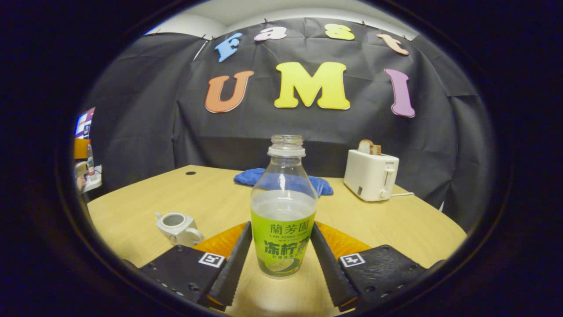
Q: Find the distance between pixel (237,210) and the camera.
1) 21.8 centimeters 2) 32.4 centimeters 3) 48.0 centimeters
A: 2)
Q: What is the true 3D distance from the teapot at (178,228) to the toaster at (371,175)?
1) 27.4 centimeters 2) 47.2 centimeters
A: 2)
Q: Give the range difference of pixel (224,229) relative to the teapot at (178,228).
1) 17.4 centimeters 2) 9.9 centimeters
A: 2)
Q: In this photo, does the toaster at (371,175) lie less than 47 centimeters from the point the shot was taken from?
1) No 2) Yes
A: 2)
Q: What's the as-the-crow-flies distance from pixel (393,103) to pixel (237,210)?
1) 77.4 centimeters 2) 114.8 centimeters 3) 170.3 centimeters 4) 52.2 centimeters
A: 1)
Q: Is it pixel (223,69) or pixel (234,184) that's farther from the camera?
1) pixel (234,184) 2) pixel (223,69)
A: 2)
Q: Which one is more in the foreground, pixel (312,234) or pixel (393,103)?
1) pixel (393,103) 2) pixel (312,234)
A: 2)
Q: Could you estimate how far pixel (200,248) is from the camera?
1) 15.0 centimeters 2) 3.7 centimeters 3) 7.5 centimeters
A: 3)
